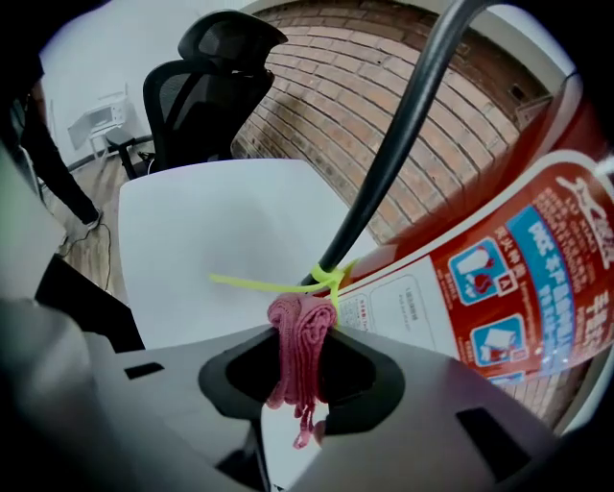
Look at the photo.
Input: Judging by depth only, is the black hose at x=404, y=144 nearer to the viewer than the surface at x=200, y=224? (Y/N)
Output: Y
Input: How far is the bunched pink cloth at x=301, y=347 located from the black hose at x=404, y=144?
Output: approximately 0.120m
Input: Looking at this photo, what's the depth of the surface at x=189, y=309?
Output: approximately 0.168m
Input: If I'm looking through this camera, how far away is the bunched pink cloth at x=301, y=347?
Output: approximately 0.083m
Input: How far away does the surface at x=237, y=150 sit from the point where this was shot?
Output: approximately 0.866m
